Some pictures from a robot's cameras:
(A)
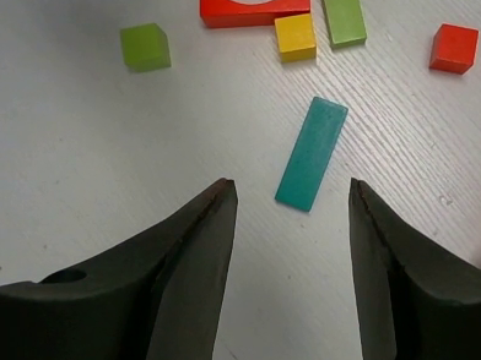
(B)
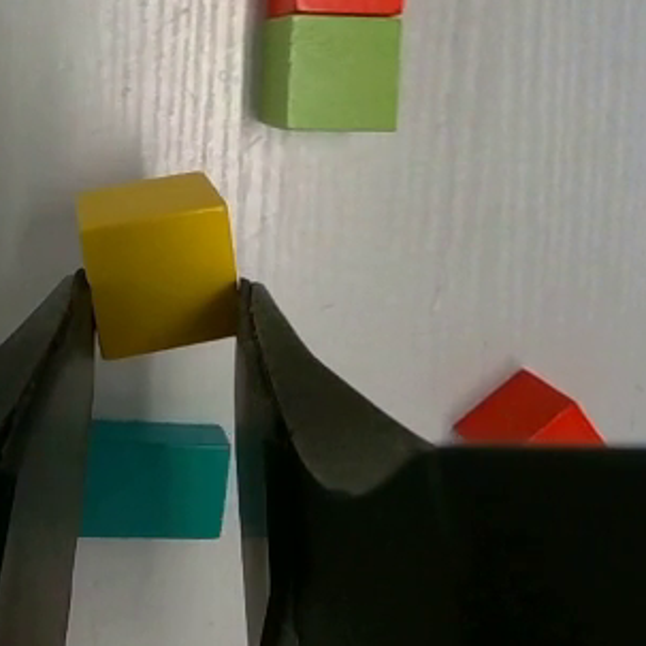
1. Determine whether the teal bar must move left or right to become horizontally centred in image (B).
right
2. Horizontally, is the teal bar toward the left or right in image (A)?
right
